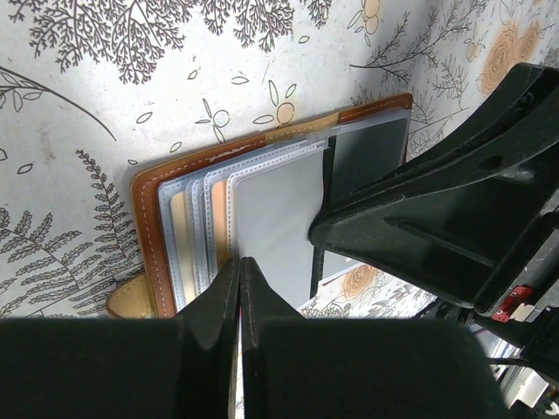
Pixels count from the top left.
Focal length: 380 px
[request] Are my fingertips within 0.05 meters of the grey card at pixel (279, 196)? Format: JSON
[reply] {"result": true}
